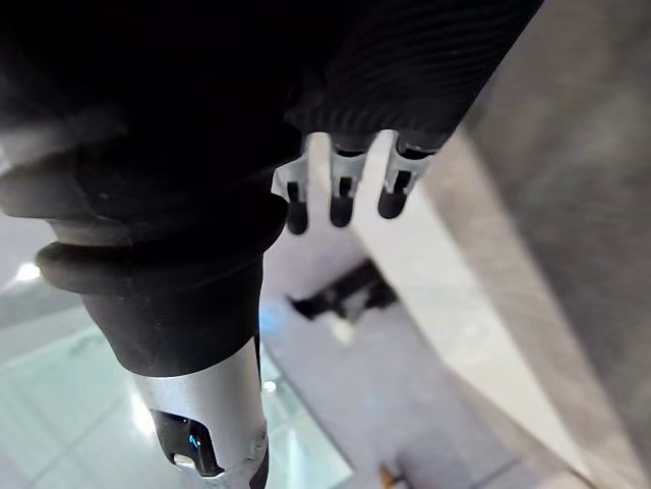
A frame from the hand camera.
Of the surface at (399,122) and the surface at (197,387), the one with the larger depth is the surface at (399,122).
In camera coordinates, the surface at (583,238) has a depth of seventeen centimetres.
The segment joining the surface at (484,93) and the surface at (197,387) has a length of eighteen centimetres.
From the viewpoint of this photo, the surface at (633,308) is eighteen centimetres away.
